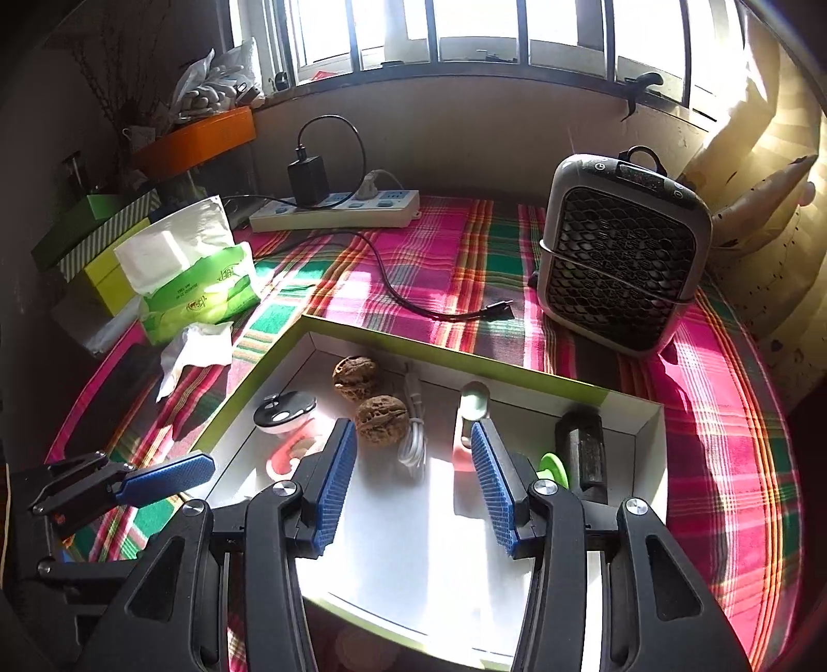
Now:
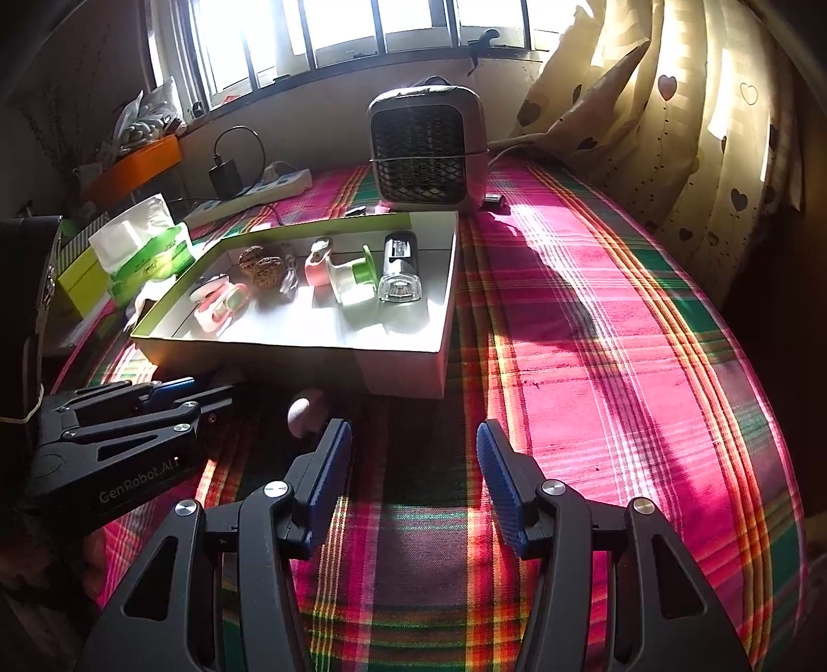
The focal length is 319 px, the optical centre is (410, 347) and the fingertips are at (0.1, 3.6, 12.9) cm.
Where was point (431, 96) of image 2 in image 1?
[664, 200]
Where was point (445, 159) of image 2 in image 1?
[654, 298]
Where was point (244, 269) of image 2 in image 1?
[343, 392]
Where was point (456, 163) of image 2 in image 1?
[664, 308]
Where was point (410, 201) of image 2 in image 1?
[583, 326]
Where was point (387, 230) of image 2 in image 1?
[565, 399]
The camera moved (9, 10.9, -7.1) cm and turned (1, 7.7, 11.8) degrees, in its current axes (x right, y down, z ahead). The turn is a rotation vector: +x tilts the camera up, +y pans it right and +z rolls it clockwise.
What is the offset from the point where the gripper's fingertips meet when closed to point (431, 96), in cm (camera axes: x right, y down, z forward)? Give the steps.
In image 1: (664, 200)
Lens distortion: too large to triangulate
Estimated depth ≈ 21.1 cm
Right of the camera ≈ 1.8 cm
Down from the camera ≈ -21.5 cm
Offset = (right, down, depth) - fingertips = (1.8, -21.5, 21.1) - (0.1, 3.6, 12.9) = (1.7, -25.1, 8.2) cm
If I closed now, would that point be between the fingertips? no
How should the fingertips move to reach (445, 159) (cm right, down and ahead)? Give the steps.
In image 1: (654, 298)
Lens distortion: too large to triangulate
Estimated depth ≈ 24.7 cm
Right of the camera ≈ 3.1 cm
Down from the camera ≈ -16.7 cm
Offset = (right, down, depth) - fingertips = (3.1, -16.7, 24.7) - (0.1, 3.6, 12.9) = (3.0, -20.3, 11.8) cm
If I closed now, would that point be between the fingertips? no
